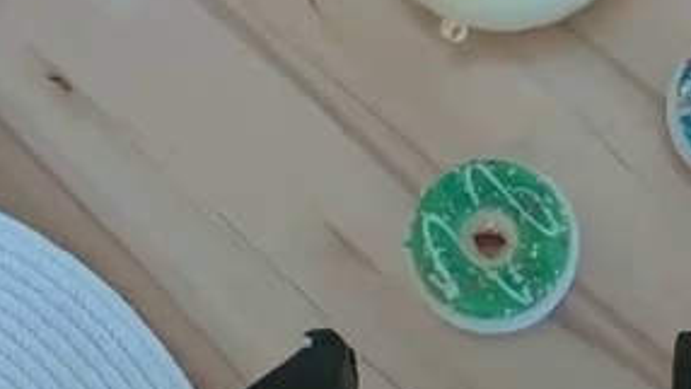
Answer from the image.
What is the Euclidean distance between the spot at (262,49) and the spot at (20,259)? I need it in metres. about 0.11 metres
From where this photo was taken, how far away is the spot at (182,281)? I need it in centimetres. about 26 centimetres
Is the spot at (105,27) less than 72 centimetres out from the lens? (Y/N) Y
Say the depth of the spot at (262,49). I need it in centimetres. about 27 centimetres
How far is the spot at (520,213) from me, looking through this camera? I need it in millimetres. about 217 millimetres
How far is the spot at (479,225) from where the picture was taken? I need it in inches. about 9 inches
